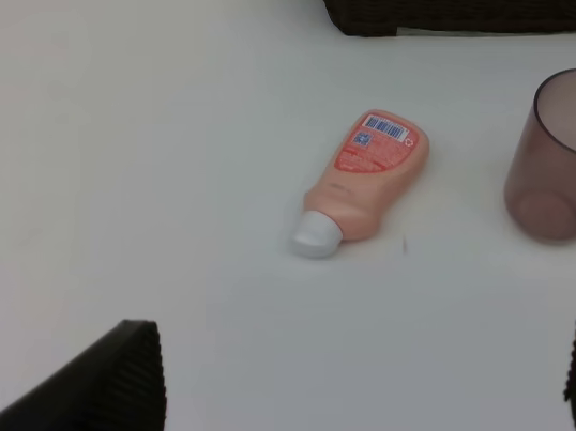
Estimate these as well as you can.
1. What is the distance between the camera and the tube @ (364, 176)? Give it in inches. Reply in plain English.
Seen from the camera, the tube @ (364, 176) lies at a depth of 16.3 in.
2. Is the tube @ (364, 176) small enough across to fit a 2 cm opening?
no
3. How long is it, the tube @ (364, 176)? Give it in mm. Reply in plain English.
The longest measurement of the tube @ (364, 176) is around 115 mm.
